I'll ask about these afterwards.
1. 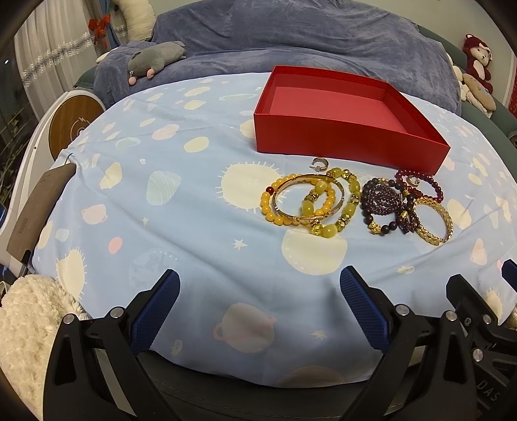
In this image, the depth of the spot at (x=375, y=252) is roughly 0.14 m.
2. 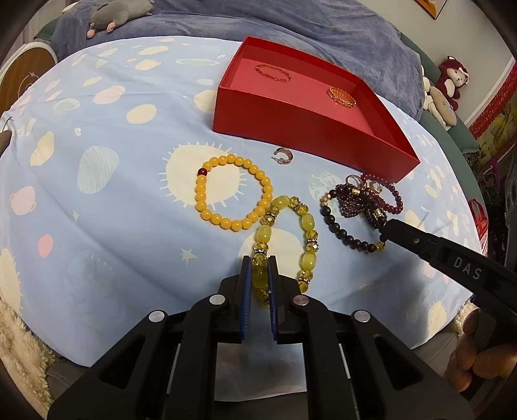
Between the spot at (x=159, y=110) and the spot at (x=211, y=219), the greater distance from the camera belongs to the spot at (x=159, y=110).
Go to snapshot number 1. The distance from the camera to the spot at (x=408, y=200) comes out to 0.15 m.
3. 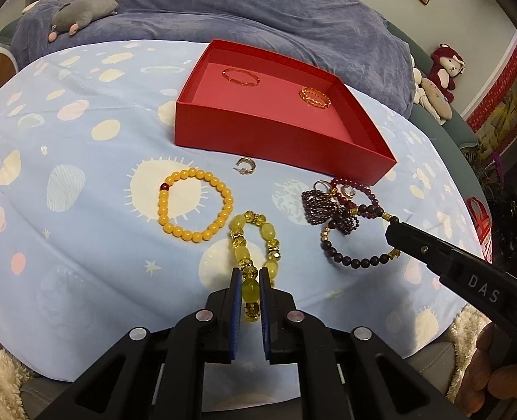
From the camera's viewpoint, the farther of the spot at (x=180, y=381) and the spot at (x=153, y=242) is the spot at (x=153, y=242).
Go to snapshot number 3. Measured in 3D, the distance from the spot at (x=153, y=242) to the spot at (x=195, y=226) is 0.03 m.
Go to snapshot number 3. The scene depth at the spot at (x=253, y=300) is 0.11 m.
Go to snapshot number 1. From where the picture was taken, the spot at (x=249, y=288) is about 0.13 m away.
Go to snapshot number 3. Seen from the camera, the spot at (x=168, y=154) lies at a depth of 0.18 m.
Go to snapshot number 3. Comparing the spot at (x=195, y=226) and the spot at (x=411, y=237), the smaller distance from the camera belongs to the spot at (x=411, y=237).
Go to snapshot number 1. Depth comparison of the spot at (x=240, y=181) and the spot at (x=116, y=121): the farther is the spot at (x=116, y=121).
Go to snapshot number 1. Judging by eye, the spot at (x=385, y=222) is 0.16 m from the camera.
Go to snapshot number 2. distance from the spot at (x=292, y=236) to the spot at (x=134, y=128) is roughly 0.17 m
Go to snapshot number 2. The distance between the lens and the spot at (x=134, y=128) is 0.15 m.
